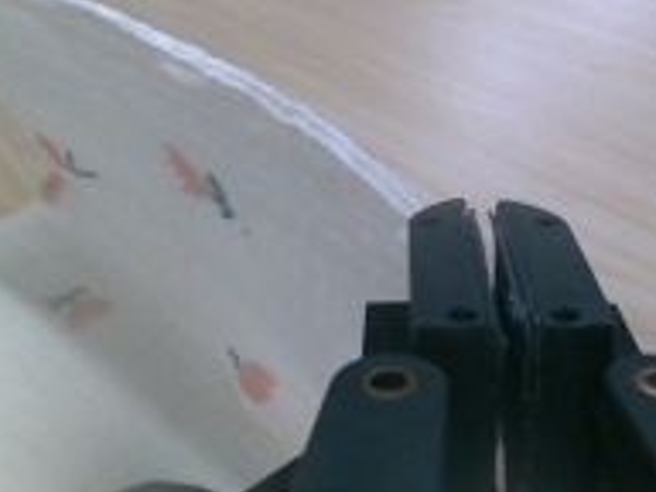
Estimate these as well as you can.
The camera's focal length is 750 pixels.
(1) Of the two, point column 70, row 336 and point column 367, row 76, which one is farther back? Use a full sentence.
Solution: For point column 70, row 336 versus point column 367, row 76, the deeper object is point column 367, row 76.
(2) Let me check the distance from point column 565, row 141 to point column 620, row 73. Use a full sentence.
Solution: The Euclidean distance from point column 565, row 141 to point column 620, row 73 measures 0.062 m.
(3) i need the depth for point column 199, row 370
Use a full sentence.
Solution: The range from the camera to point column 199, row 370 is 0.263 m.
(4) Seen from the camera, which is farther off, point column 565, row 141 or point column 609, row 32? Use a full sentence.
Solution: Of point column 565, row 141 and point column 609, row 32, the one with the larger depth is point column 609, row 32.
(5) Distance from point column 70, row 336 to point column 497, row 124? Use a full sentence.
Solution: The 3D distance between point column 497, row 124 and point column 70, row 336 comes to 0.199 m.
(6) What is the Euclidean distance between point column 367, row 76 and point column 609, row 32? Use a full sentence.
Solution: distance from point column 367, row 76 to point column 609, row 32 is roughly 0.132 m
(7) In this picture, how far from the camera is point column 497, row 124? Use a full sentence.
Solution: Relative to the camera, point column 497, row 124 sits at a depth of 0.334 m.
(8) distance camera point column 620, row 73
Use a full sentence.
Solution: From the viewpoint of this photo, point column 620, row 73 is 0.349 m away.
